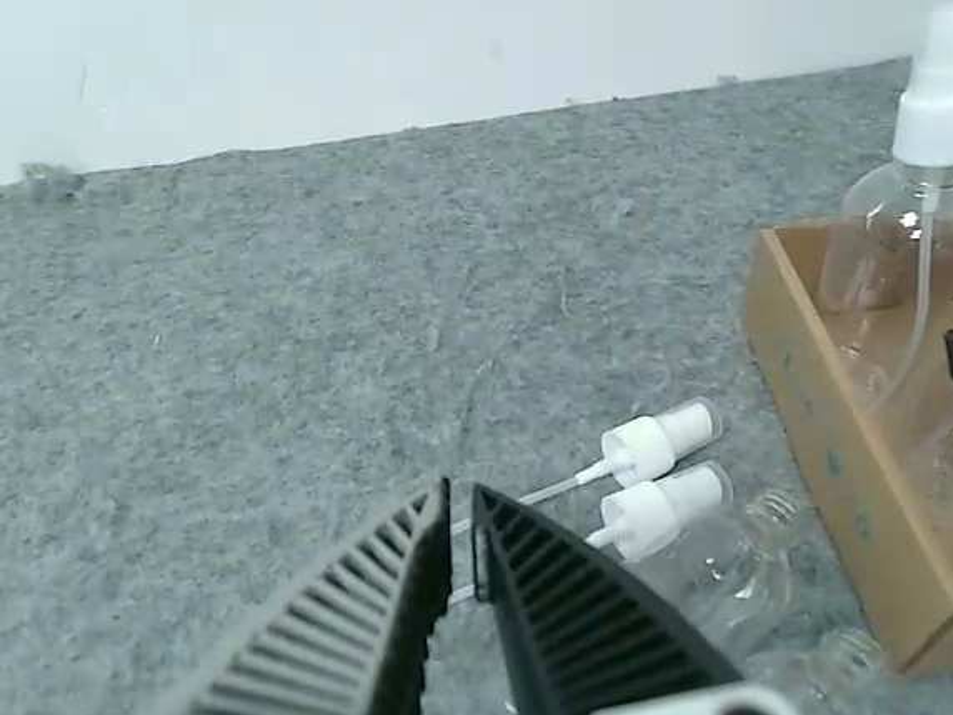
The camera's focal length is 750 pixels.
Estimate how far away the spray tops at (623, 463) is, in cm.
27.6
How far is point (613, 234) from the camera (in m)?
0.382
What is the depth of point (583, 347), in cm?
33.6
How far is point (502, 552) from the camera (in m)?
0.112
